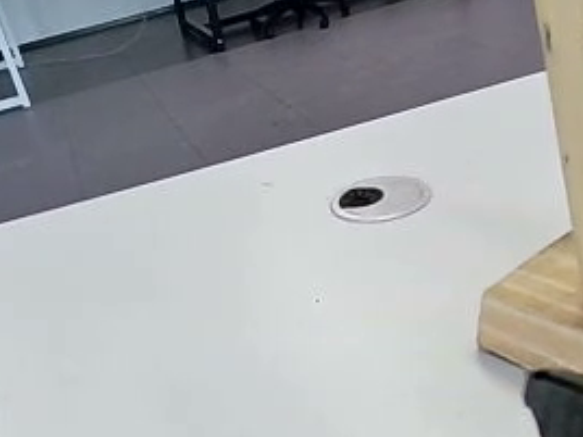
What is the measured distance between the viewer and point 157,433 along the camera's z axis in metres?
0.267

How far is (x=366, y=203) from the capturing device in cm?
44.5

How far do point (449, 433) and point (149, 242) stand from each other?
24.8 cm

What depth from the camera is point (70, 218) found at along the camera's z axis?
0.485 m

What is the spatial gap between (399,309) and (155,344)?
0.125 m

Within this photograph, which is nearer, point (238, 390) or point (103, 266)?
point (238, 390)

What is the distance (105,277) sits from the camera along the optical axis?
40.2 centimetres

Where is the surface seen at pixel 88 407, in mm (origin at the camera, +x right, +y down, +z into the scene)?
(-94, 86, 287)

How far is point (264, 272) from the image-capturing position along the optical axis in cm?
38.4

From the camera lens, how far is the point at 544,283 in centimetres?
28.8

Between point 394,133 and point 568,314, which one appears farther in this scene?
point 394,133

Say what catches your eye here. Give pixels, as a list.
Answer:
- round cable grommet [377,198]

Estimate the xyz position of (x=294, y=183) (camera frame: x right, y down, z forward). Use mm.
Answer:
(1, -23, 489)

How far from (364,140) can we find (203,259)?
0.628ft

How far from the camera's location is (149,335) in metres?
0.337

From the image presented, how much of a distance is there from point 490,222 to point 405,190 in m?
0.065

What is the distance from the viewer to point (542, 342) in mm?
270
